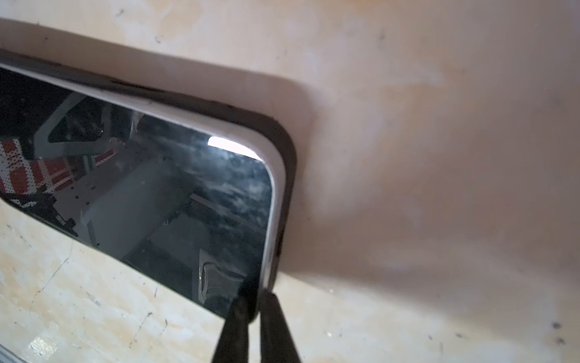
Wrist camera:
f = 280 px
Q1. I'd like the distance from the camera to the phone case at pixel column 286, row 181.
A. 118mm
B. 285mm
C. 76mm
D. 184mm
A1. C

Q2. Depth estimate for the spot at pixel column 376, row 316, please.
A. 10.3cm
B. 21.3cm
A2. A

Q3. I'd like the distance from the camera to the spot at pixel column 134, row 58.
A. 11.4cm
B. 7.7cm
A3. B

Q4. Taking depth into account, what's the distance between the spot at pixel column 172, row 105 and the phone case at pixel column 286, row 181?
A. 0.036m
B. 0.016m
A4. A

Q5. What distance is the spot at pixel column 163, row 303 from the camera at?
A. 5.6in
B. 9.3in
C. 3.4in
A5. A

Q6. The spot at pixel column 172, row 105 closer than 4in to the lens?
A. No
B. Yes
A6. B

